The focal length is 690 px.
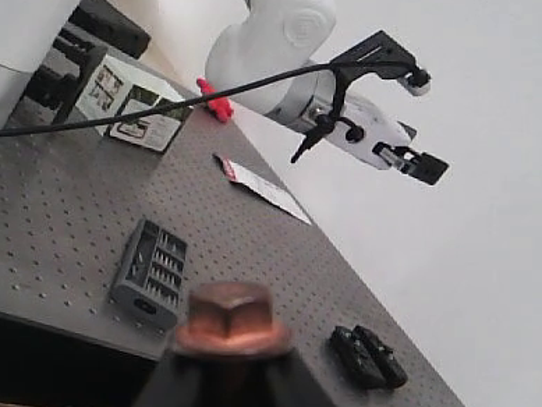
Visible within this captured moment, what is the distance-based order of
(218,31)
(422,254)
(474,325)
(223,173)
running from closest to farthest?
(474,325)
(422,254)
(223,173)
(218,31)

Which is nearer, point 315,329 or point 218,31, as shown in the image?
point 315,329

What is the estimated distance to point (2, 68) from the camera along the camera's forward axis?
51.1 cm

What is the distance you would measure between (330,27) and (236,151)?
83.8 cm

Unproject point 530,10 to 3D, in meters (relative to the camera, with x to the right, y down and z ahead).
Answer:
(0.399, -0.299, 1.108)

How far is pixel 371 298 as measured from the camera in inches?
46.17

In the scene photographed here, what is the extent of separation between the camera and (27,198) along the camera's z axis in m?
0.713

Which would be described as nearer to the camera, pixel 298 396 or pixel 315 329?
pixel 298 396

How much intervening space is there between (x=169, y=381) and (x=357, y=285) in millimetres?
1111

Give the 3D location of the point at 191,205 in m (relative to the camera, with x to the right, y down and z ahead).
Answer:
(-0.119, 0.003, 1.021)

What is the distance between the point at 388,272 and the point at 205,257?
0.431m

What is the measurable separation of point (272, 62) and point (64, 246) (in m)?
0.275

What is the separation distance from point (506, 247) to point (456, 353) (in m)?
0.172

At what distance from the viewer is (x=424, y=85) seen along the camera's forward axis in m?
0.703

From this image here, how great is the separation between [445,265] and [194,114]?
0.694 meters

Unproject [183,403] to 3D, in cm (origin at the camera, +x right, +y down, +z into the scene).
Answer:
(-1.2, 2.7, 9.2)

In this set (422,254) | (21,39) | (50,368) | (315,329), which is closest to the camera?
(21,39)

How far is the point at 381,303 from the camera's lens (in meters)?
1.193

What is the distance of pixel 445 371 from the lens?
1.049 m

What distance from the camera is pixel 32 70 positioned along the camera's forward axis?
539 mm

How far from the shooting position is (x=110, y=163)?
3.131 feet

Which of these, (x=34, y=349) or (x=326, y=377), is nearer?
(x=34, y=349)

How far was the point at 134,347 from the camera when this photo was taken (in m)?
0.603
